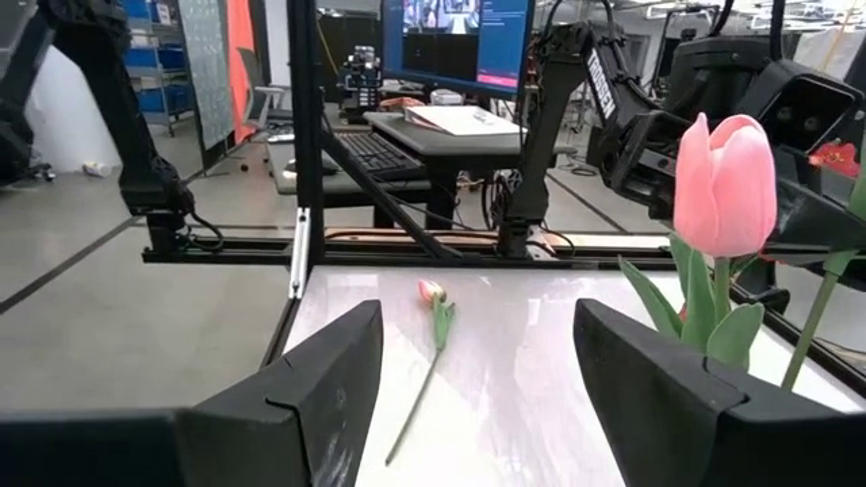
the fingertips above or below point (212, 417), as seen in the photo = above
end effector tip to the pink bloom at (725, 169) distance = 9.3 cm
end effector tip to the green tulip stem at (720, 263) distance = 10.7 cm
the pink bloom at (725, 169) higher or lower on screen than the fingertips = higher
